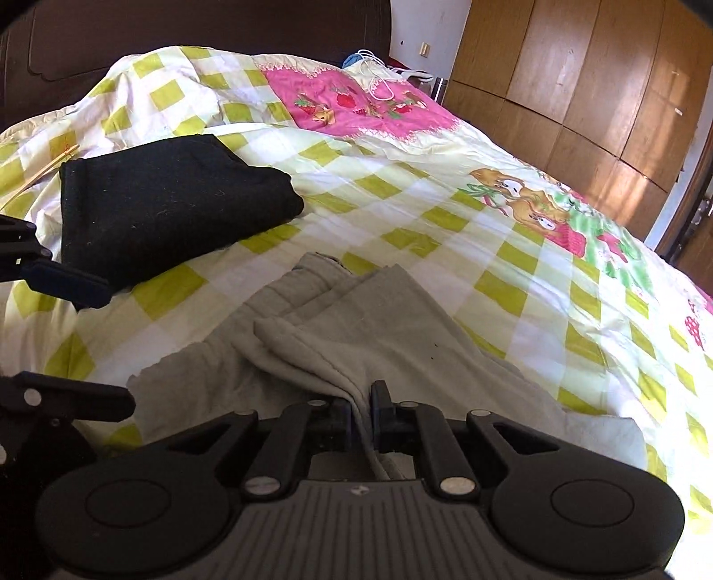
1. What's the camera depth reading for the surface at [173, 209]? [millimeters]
Around 250 mm
2. What depth does the camera see the surface at [220, 462] at? [millimeters]
Around 61 mm
3. Compute the depth of the surface at [616, 230] in camera coordinates. [millimeters]
Around 745 mm
4. Depth reading at the surface at [457, 501]? [millimeters]
Around 52 mm
5. How far does the surface at [243, 155] lie from the point of view of this shot? [millimeters]
Around 431 mm
